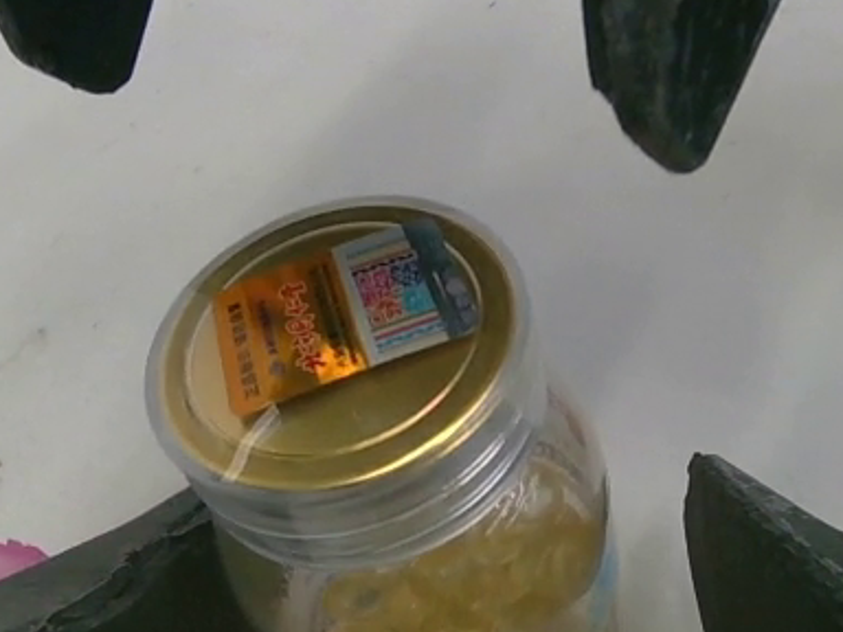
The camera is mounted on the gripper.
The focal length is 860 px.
Operator: Distance of the small bottle at 372,429 from the gripper fingertips? Round it.
Robot: 7 cm
